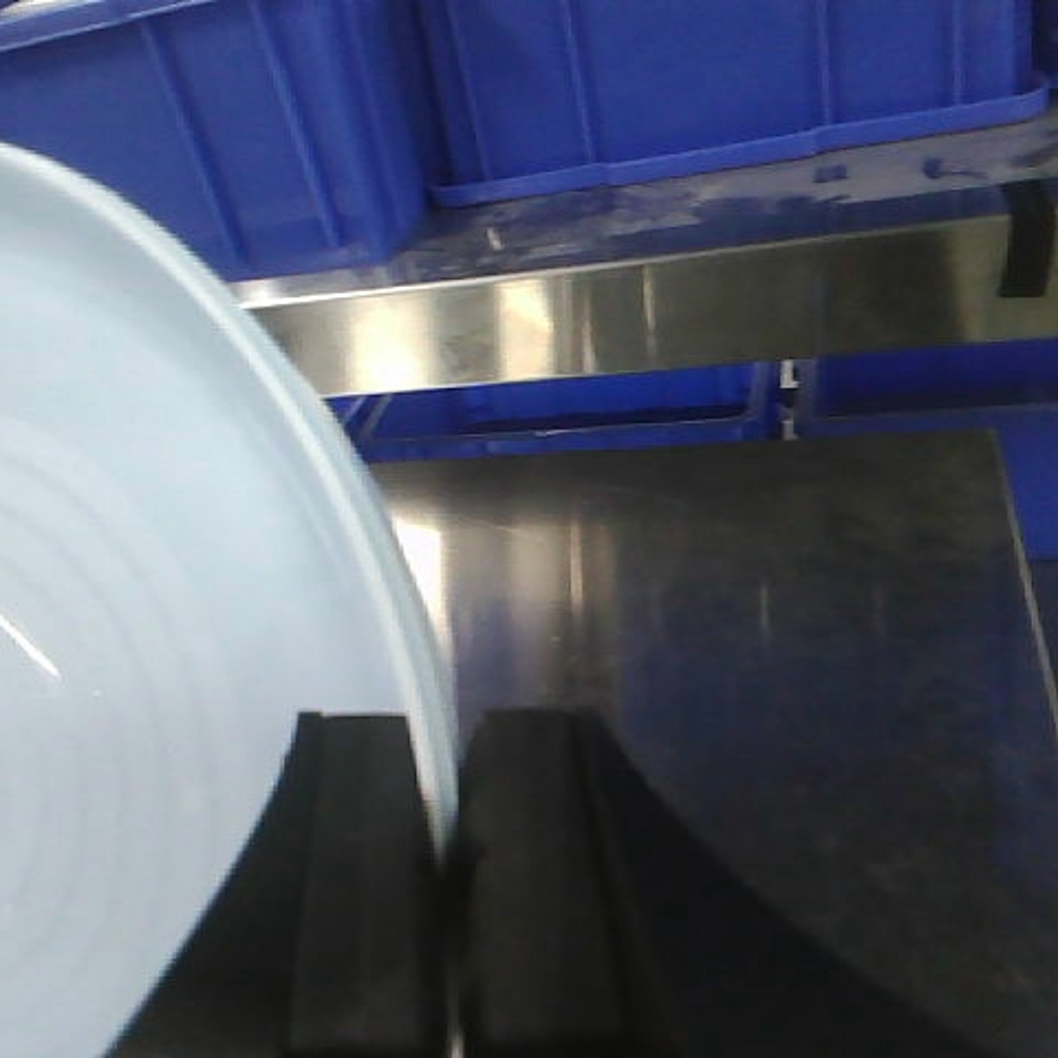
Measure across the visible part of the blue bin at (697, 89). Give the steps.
Physical span ≈ 32.4 cm
Endpoints: (441, 102), (1034, 74)
Apparent span = √((1034 - 441)² + (102 - 74)²) = 594 px
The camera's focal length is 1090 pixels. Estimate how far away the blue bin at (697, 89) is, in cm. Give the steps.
Depth = focal length · physical span / apparent span = 1090 · 32.4 / 594 = 59.5 cm
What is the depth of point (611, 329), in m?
0.541
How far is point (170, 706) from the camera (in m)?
0.149
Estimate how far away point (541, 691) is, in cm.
44.3
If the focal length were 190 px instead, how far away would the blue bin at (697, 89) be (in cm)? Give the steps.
Depth = focal length · physical span / apparent span = 190 · 32.4 / 594 = 10.4 cm
